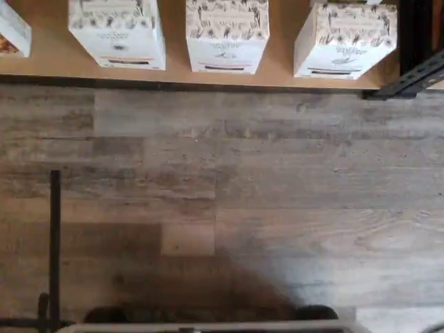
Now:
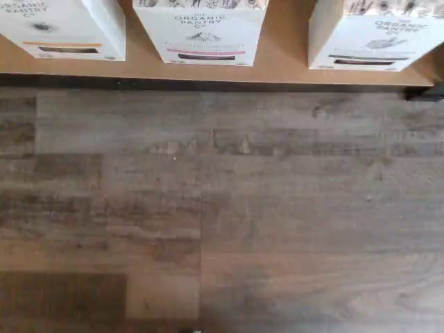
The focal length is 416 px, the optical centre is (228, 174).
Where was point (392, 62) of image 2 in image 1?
[349, 72]
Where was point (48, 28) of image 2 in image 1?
[122, 47]
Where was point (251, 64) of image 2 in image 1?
[253, 73]
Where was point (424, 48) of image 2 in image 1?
[368, 64]
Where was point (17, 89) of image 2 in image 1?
[80, 88]
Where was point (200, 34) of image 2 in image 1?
[224, 54]
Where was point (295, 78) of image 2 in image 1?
[284, 83]
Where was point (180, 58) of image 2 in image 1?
[205, 68]
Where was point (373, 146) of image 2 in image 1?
[339, 132]
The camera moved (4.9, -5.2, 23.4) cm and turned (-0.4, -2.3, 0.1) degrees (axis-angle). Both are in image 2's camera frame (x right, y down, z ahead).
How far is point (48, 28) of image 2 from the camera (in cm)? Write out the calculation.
In image 1: (122, 47)
Lens distortion: small
With the camera's turn undone = (122, 47) rotated by (0.4, 2.3, -0.1) degrees = (139, 45)
Shift in x = 139 - 48 = 91 px
Pixels from centre = 139 - 228 = -89 px
Depth = (focal length · move right - pixels from centre · move ahead) / shift = (416 · 4.9 - (-89) · 23.4) / 91 = (2038.4 - (-2082.6)) / 91 = 4121 / 91 = 45.3 cm
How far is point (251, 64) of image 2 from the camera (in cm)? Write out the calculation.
In image 1: (253, 73)
Lens distortion: small
With the camera's turn undone = (253, 73) rotated by (0.4, 2.3, -0.1) degrees = (270, 70)
Shift in x = 270 - 251 = 19 px
Pixels from centre = 270 - 228 = 42 px
Depth = (focal length · move right - pixels from centre · move ahead) / shift = (416 · 4.9 - 42 · 23.4) / 19 = (2038.4 - 982.8) / 19 = 1055.6 / 19 = 55.6 cm
